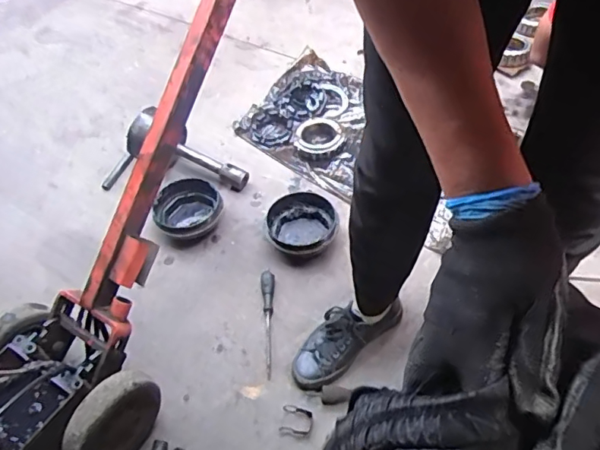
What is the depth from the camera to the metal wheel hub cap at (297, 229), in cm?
116.4
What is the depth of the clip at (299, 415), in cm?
91.8
